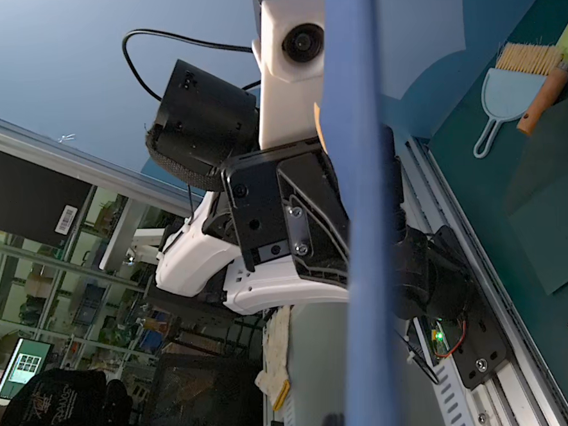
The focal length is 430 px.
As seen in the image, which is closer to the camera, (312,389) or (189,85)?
(189,85)

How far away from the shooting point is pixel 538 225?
1.506ft

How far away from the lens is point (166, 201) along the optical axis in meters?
0.771

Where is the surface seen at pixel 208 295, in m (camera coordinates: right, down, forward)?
(-0.092, 0.096, 0.568)

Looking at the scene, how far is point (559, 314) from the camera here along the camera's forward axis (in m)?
0.407

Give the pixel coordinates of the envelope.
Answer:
(357, 181)

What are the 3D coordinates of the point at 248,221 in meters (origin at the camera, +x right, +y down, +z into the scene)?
(-0.020, 0.004, 0.267)

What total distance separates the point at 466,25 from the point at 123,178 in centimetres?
60.4

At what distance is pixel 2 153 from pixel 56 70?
239 millimetres

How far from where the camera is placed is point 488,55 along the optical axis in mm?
657

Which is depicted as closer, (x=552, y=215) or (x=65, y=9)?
(x=552, y=215)

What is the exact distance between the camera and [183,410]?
1750 millimetres

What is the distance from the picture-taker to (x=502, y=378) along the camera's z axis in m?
0.445

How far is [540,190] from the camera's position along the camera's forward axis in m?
0.471

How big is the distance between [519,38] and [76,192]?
808 millimetres

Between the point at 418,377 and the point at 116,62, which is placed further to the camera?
the point at 116,62

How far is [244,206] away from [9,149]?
607mm

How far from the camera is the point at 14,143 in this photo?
0.711 metres
